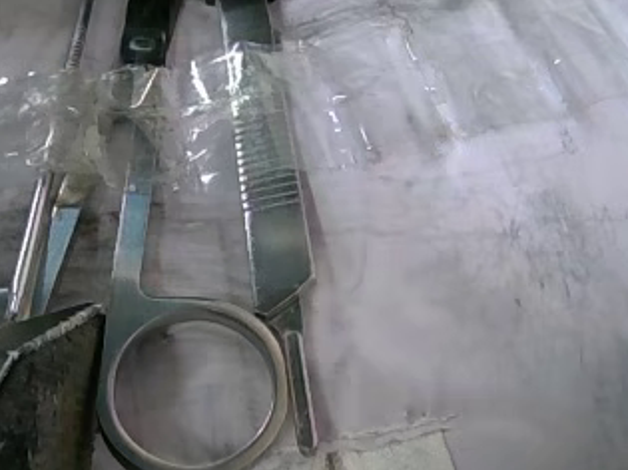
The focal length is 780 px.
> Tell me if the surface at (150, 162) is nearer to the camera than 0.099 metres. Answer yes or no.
no
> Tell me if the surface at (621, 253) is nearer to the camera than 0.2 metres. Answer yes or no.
yes
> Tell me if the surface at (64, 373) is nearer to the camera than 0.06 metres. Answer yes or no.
no
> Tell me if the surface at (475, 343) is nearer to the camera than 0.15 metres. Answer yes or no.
yes
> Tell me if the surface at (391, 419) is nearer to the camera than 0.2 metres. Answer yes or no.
yes
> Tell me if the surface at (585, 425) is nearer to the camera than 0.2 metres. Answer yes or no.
yes
